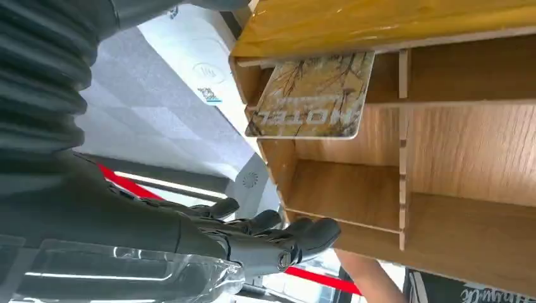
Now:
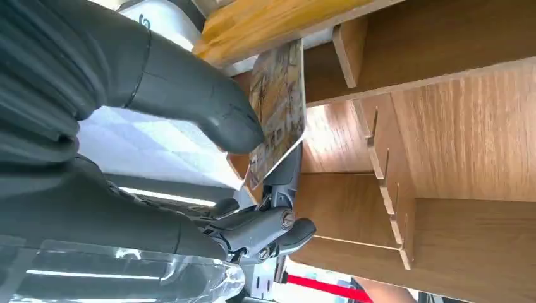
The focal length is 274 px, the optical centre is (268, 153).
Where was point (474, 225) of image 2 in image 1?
[460, 218]
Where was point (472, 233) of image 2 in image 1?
[458, 224]
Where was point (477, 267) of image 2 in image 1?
[460, 254]
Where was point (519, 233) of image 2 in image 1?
[498, 226]
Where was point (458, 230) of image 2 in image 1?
[446, 222]
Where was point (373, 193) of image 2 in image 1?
[372, 185]
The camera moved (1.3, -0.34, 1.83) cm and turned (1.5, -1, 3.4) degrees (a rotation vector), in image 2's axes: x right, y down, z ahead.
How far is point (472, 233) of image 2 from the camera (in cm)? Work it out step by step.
Match in image 1: (458, 224)
Lens distortion: small
With the camera's turn undone = (458, 224) rotated by (-1.5, 1, -3.4) degrees = (471, 221)
Shift in y = 221 - 233 = -12 px
Pixels from centre = 221 - 153 = 68 px
Depth = (focal length × move down - pixels from centre × move ahead) / shift = (274 × (-0.34) - 68 × 1.83) / (-12) = (-93.16 - 124.44) / (-12) = -217.6 / (-12) = 18.1 cm
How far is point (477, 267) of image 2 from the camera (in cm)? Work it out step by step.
Match in image 1: (460, 254)
Lens distortion: small
With the camera's turn undone = (460, 254) rotated by (-1.5, 1, -3.4) degrees = (475, 252)
Shift in y = 252 - 267 = -15 px
Pixels from centre = 252 - 153 = 99 px
Depth = (focal length × move down - pixels from centre × move ahead) / shift = (274 × (-0.34) - 99 × 1.83) / (-15) = (-93.16 - 181.17) / (-15) = -274.33 / (-15) = 18.3 cm
